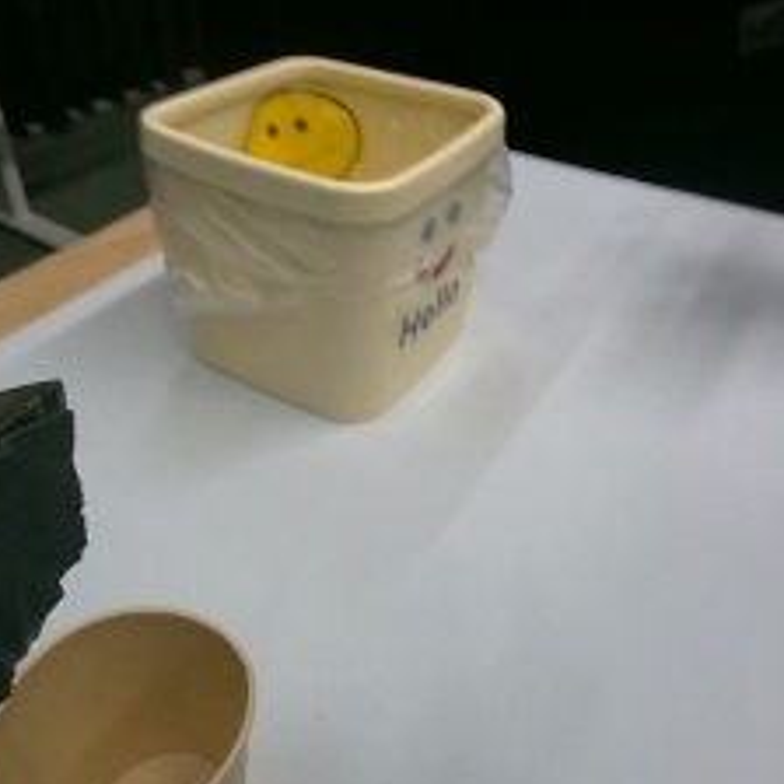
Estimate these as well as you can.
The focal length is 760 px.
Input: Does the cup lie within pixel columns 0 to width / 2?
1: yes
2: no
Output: 1: yes
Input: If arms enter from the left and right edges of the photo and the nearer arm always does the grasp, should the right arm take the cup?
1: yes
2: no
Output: 2: no
